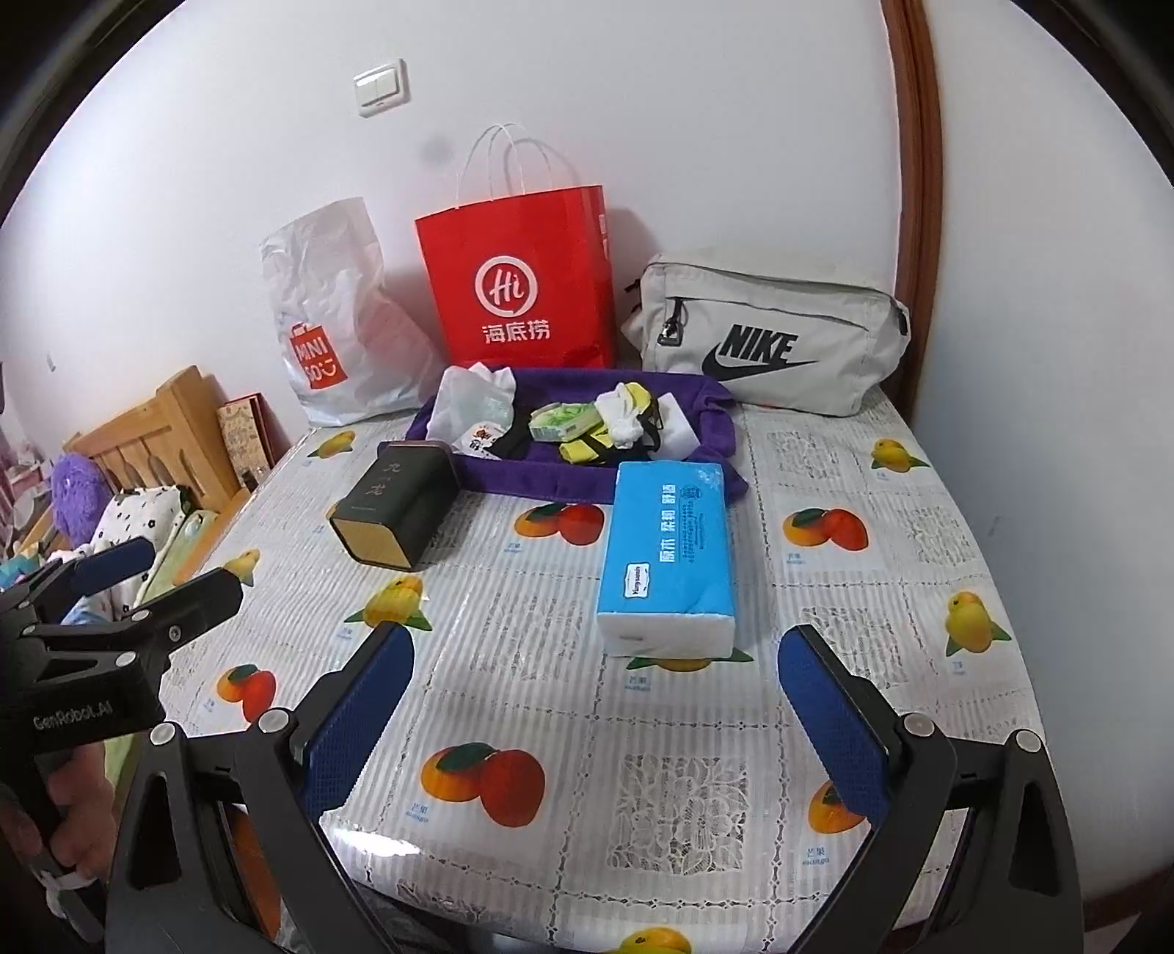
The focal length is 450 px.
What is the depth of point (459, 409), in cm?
50.7
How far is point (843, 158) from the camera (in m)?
0.455
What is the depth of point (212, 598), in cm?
11.2
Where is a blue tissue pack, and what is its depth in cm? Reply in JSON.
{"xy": [668, 544], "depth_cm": 30.4}
